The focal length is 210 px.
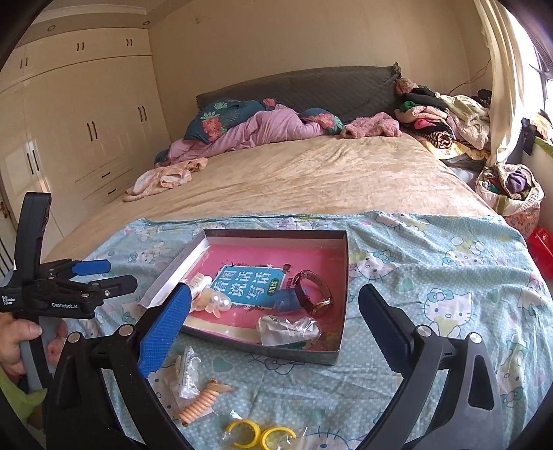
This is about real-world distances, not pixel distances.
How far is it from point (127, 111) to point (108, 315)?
2.653 m

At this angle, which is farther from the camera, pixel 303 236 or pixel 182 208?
pixel 182 208

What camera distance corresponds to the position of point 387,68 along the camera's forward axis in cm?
135.6

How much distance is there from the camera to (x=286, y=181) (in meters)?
0.705

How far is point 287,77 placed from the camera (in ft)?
5.535

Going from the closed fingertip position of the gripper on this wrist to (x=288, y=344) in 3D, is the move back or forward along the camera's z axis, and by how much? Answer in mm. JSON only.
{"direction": "forward", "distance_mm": 98}

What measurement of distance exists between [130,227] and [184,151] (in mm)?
948

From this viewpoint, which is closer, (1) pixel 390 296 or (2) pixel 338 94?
(1) pixel 390 296

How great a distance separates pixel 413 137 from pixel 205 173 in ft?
4.572

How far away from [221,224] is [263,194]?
179mm

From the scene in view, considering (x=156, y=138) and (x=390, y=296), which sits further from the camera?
(x=156, y=138)

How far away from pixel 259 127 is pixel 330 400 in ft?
5.018

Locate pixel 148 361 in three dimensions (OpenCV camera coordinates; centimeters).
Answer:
(-5.0, 5.3, 6.1)

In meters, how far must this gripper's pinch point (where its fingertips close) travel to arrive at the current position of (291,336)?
0.125

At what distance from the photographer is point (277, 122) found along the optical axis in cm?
135.6

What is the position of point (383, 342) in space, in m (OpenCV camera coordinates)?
(0.049, 0.051, 0.076)

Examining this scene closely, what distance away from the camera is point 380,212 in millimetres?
424

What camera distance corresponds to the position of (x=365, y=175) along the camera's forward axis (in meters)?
0.664

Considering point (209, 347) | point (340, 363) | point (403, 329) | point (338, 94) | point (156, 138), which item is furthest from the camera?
point (156, 138)

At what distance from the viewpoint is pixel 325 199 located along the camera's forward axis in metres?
0.555

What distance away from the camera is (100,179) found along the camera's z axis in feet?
5.466

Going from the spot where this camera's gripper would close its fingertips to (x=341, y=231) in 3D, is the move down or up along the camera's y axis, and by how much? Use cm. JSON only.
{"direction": "up", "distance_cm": 3.0}

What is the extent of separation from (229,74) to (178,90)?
2.616ft

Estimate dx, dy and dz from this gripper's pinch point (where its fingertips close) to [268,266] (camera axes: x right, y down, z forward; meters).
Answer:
(-0.013, 0.031, 0.234)

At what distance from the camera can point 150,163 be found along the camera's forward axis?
2.348 m

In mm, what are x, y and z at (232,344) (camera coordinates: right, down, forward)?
(-50, 141, 223)

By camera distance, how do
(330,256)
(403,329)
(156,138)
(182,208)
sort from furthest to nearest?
(156,138)
(182,208)
(330,256)
(403,329)
